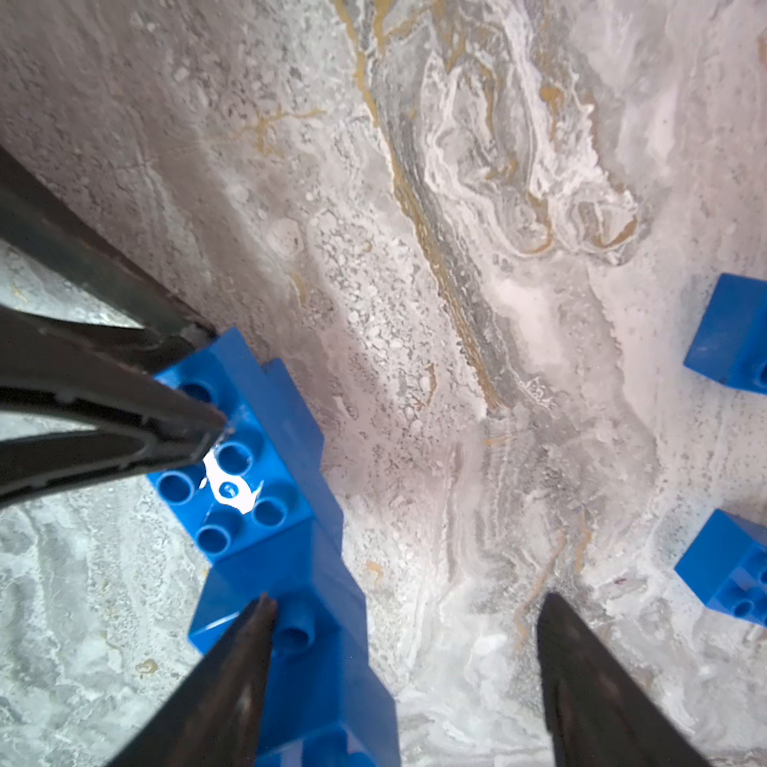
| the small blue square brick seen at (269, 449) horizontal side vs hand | left |
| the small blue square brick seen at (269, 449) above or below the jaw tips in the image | above |
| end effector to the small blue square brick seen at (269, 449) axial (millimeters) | 24 |
